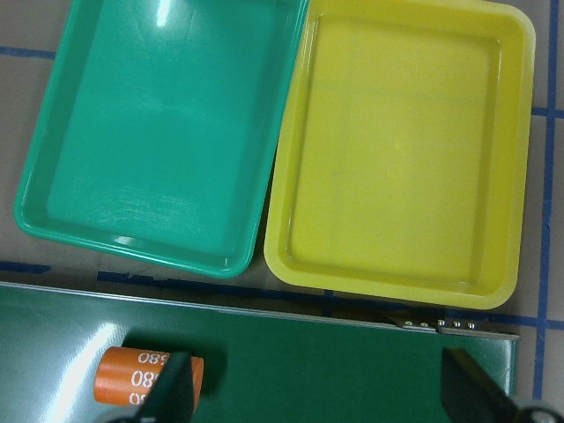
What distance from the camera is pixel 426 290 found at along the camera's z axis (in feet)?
1.366

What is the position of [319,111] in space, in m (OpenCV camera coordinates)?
(0.039, -0.111, 0.454)

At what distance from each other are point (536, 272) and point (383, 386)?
0.222 metres

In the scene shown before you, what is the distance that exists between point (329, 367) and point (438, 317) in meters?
0.146

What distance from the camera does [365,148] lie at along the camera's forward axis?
17.82 inches

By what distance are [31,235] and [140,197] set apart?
113 millimetres

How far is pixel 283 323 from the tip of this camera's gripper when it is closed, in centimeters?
21.5

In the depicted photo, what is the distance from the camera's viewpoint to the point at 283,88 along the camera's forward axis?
0.425 meters

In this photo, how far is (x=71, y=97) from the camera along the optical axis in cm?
44.6

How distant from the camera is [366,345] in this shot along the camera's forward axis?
0.370 m

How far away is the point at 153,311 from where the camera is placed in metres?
0.369

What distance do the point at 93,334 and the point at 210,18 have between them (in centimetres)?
35.0

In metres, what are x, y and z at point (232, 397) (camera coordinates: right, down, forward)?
(-0.046, 0.165, 0.364)

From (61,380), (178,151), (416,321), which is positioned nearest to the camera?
(61,380)

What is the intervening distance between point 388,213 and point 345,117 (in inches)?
4.56

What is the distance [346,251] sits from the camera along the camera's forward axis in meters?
0.443

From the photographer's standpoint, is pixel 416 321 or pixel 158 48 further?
pixel 158 48

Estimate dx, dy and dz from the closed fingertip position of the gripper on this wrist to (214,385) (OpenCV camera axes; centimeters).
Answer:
(-7.3, 9.7, 20.5)

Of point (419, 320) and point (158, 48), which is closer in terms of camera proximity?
point (419, 320)

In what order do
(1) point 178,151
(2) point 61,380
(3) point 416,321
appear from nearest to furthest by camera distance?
(2) point 61,380
(3) point 416,321
(1) point 178,151

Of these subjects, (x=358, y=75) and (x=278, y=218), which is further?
(x=358, y=75)

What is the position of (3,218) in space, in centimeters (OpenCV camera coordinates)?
(-30.2, 0.7, 44.0)

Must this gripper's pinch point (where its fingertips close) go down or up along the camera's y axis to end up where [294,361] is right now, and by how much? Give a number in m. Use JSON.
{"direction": "down", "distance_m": 0.077}

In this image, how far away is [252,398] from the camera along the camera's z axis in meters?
0.364

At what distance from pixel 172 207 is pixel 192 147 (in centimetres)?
6.9

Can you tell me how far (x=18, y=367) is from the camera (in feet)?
1.184

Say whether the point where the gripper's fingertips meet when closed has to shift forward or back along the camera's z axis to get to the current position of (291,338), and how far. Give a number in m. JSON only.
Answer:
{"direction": "forward", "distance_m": 0.209}
